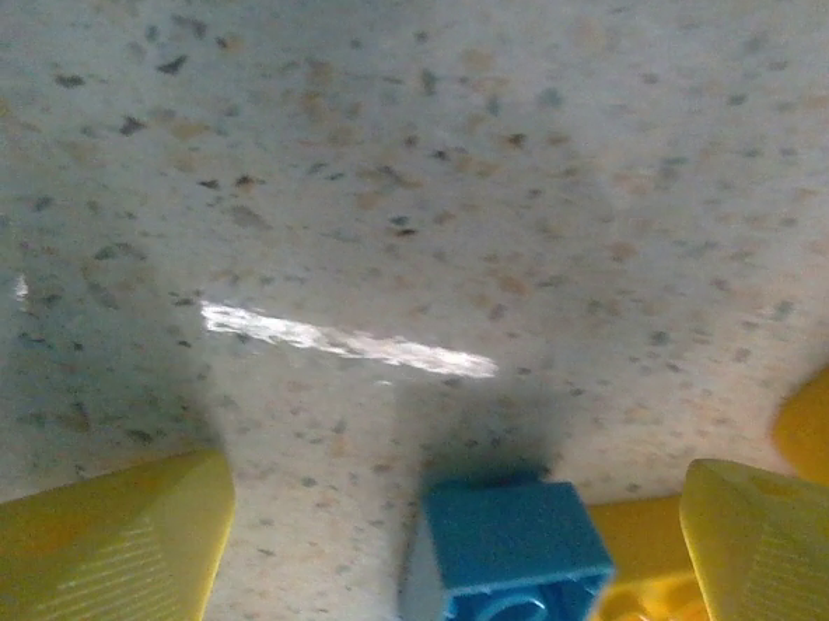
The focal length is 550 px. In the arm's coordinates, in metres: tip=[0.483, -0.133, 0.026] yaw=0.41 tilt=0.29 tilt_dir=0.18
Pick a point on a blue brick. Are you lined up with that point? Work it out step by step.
Blue brick: at (511, 551)
Where the gripper would land: (439, 438)
Offset right in the image ≈ 0.008 m
Offset up in the image ≈ -0.012 m
Image right, in the arm's axes = (cos(yaw), sin(yaw)) = (cos(0.41), sin(0.41)) = (0.917, 0.399)
Image up, in the arm's axes = (-sin(yaw), cos(yaw)) = (-0.399, 0.917)
Move = offset right × image right + offset up × image up = 0.008 × (0.917, 0.399) + (-0.012) × (-0.399, 0.917) = (0.012, -0.008) m
Goal = tip + move = (0.483, -0.133) + (0.012, -0.008) = (0.495, -0.141) m
Length of the move = √(0.012² + (-0.008)²) = 0.014 m
Lined up (within 0.02 m)? 0.014 < 0.02, so yes
